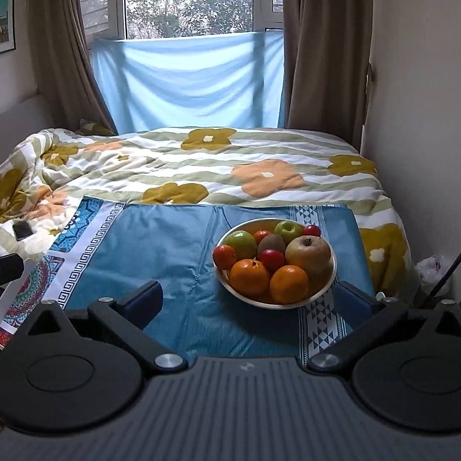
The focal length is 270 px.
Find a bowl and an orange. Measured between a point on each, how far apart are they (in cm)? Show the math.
Bowl: at (323, 285), depth ≈ 38.2 cm
Orange: at (289, 282), depth ≈ 35.7 cm
Offset across the image ≈ 5.8 cm
Depth offset = 38.2 - 35.7 = 2.5 cm
Distance = √(offset across the image² + depth offset²) = √(5.8² + 2.5²) = 6.3 cm
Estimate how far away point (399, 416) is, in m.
0.034
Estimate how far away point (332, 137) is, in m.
1.424
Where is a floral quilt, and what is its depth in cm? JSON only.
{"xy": [265, 167], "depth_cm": 110.4}
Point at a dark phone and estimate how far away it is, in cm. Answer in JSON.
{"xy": [22, 230], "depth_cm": 79.0}
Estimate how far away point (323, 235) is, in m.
0.509
